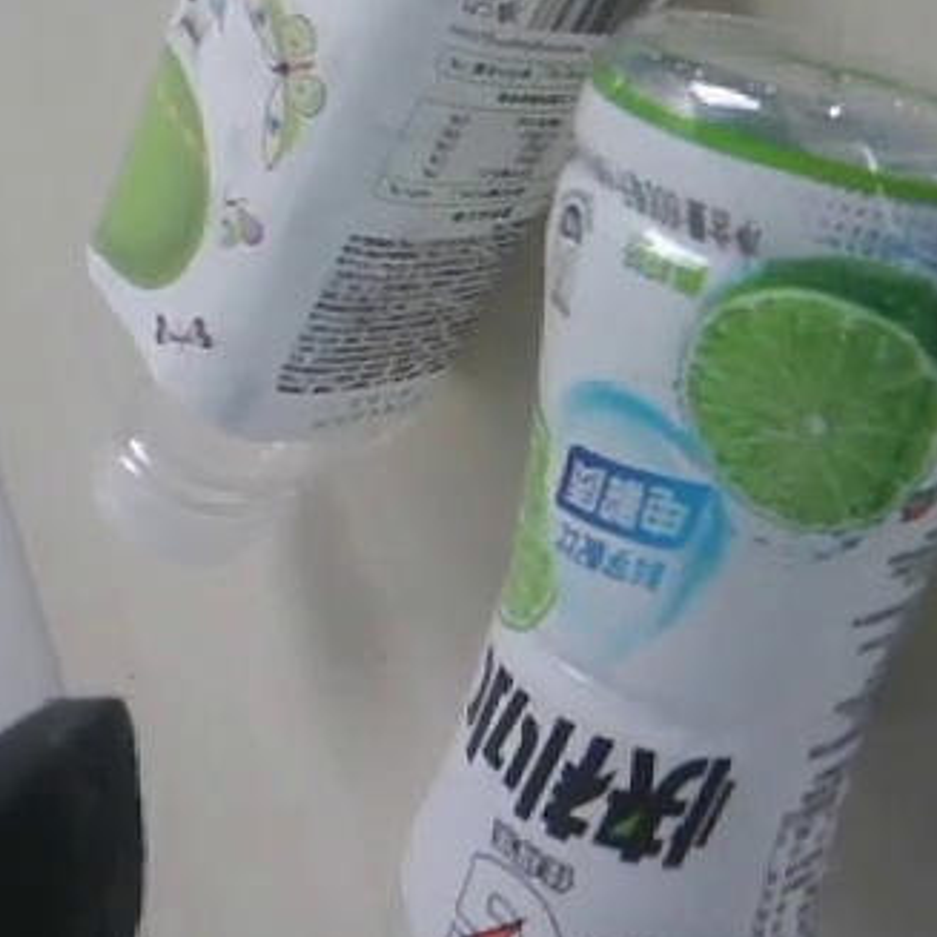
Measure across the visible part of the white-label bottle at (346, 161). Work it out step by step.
Actual span ~ 6.8 cm
Edge pixels: (161, 51), (511, 259)
Span in the image = sqrt((511 - 161)**2 + (259 - 51)**2) = 407 px
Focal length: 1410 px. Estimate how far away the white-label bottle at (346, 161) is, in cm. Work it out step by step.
Depth = focal length * actual span / span in the image = 1410 * 6.8 / 407 = 23.6 cm
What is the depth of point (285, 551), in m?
0.344
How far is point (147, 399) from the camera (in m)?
0.287
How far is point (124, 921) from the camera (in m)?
0.116
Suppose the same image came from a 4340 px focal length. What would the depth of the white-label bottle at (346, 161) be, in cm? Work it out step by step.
Depth = focal length * actual span / span in the image = 4340 * 6.8 / 407 = 72.5 cm
